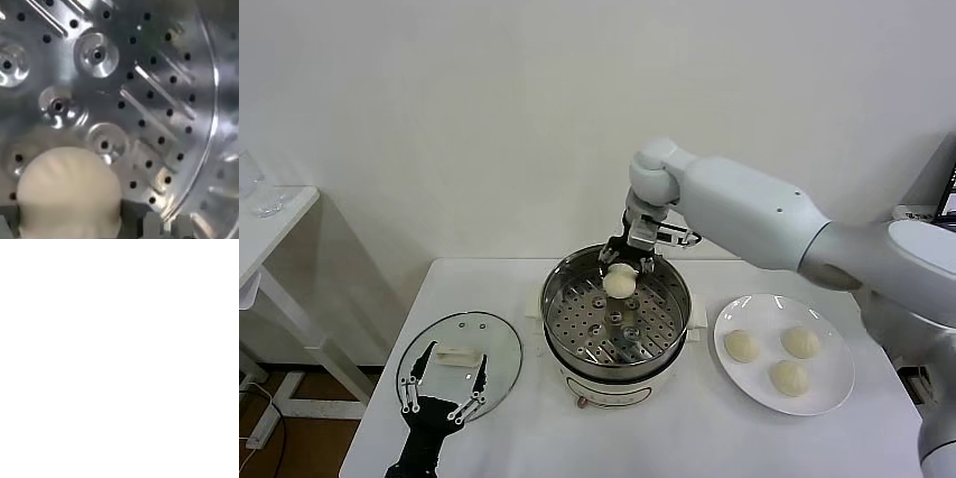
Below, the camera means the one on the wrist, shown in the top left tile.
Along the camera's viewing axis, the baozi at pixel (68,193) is 0.220 m out.
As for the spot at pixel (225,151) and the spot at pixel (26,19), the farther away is the spot at pixel (225,151).
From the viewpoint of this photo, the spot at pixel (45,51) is 0.257 m away.
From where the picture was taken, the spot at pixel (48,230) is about 0.213 m away.
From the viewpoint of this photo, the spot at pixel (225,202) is 0.267 m away.
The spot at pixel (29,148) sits 0.257 m from the camera.
